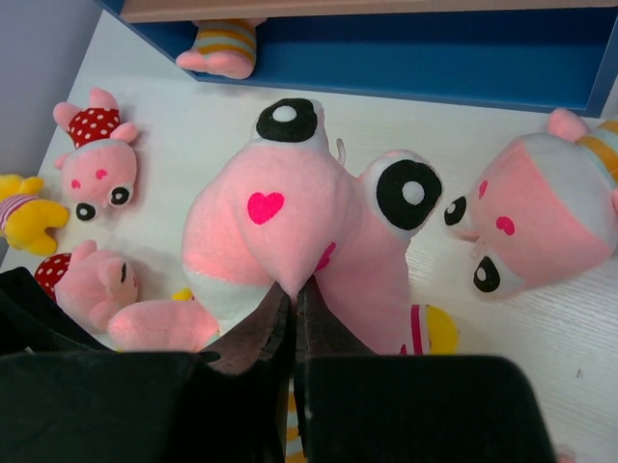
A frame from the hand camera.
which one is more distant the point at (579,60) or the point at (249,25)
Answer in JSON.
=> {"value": "point at (249,25)"}
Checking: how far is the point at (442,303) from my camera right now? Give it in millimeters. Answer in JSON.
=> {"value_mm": 343}
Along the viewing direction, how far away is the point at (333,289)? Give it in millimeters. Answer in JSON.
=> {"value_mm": 146}
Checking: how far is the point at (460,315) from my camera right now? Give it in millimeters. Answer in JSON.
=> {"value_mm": 334}
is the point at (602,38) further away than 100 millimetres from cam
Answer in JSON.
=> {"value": true}
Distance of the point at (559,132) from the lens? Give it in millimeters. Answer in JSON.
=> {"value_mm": 295}
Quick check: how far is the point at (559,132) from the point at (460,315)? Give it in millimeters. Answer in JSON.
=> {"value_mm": 169}
